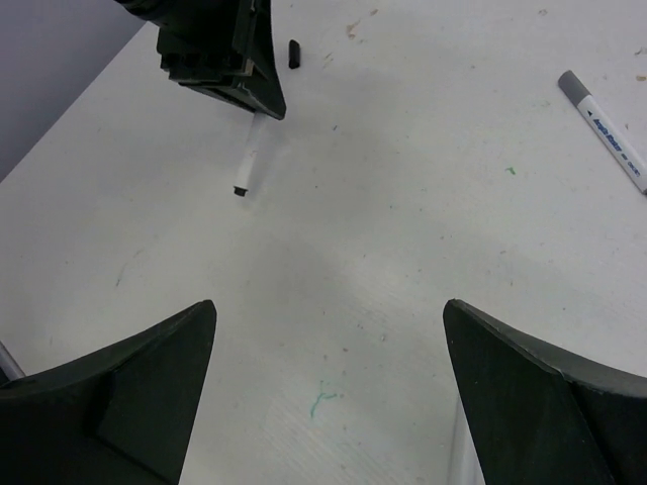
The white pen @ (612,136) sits 10.6 inches from the gripper's fingertips.
